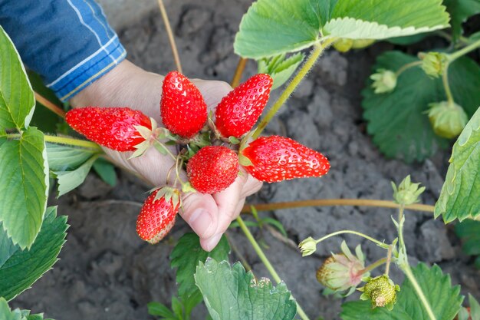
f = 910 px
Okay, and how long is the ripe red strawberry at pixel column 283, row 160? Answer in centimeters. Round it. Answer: 5
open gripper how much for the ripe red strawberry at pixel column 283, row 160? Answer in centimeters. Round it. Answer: 2
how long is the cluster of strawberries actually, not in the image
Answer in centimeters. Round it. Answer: 14
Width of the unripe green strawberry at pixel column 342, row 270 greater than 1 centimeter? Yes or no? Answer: Yes.
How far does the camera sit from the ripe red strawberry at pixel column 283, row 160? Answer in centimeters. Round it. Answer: 48
